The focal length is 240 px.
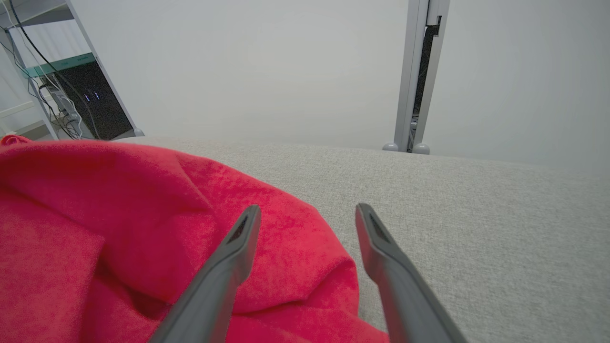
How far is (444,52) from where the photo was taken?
0.452 m

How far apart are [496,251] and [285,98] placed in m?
0.574

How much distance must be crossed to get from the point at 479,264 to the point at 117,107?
82.43 inches

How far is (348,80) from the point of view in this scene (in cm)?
54.3

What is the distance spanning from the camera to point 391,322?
0.067 m

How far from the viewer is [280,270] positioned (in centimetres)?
12.0

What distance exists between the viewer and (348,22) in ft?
1.557

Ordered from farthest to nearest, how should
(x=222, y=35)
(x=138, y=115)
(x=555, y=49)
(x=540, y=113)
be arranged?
(x=138, y=115) → (x=222, y=35) → (x=540, y=113) → (x=555, y=49)

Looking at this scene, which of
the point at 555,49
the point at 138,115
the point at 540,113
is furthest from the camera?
the point at 138,115

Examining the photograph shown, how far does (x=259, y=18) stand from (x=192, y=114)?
0.393 meters

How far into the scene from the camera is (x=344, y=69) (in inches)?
20.97

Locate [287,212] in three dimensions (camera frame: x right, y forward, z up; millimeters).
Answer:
(-10, 139, -13)

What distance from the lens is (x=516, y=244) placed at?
17.5 centimetres

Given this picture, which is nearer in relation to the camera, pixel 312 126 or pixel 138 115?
pixel 312 126

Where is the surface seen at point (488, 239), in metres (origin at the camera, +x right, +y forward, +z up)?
(0.144, 0.181, -0.039)

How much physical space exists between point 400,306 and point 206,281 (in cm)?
5.4

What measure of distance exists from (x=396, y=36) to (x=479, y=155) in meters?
0.326

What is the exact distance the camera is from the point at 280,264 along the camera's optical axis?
0.122m

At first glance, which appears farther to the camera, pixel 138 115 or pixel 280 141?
pixel 138 115

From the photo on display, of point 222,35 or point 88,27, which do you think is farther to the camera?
point 88,27

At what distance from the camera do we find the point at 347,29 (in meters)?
0.483

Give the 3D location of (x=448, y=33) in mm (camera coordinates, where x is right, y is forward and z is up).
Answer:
(272, 431, 298)
